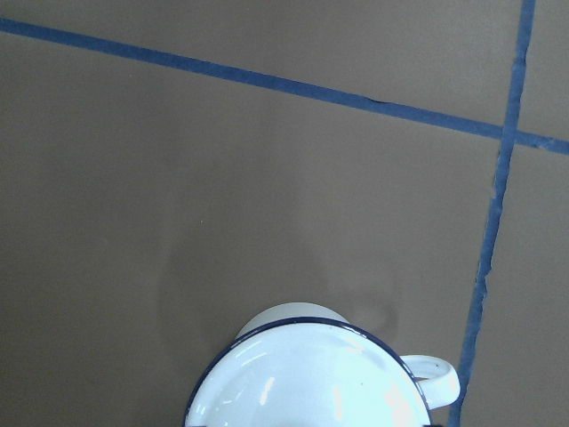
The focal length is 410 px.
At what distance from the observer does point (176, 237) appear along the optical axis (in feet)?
0.938

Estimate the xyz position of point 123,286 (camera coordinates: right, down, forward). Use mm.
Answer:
(-111, 48, 283)

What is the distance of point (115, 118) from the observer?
29.1cm

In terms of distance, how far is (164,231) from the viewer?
0.938ft

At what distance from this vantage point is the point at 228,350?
0.182 m

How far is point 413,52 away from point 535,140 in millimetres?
107

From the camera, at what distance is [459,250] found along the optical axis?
0.943ft

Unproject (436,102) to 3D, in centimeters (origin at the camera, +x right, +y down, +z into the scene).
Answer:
(10.9, -8.0, 29.4)

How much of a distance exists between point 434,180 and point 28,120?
11.39 inches

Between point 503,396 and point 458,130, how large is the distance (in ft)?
0.613

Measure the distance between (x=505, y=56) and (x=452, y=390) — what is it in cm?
23.3

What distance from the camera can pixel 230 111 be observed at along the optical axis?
0.292m

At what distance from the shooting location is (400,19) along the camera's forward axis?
0.298 m

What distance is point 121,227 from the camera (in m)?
0.286

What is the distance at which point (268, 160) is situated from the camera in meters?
0.290

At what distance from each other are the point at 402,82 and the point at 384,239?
11.3 cm

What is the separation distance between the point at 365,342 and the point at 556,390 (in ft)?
0.641

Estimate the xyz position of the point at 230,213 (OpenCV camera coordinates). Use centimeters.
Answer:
(-3.7, -0.2, 28.8)
